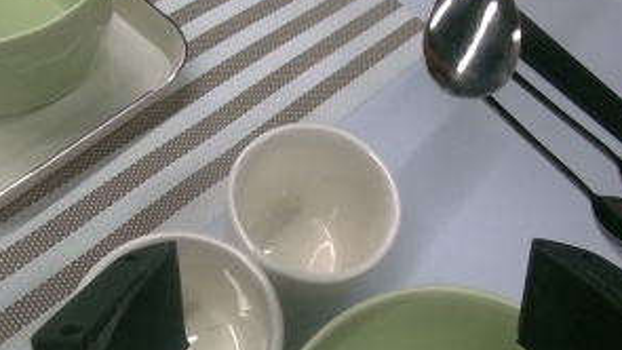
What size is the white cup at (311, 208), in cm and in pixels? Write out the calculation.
Actual size: about 6.1 cm
Edge pixels: (258, 139), (362, 274)
Apparent size = sqrt((362 - 258)^2 + (274 - 139)^2) = 170 px
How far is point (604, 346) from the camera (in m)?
0.075
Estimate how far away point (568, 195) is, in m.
0.278
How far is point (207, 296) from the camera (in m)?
0.187
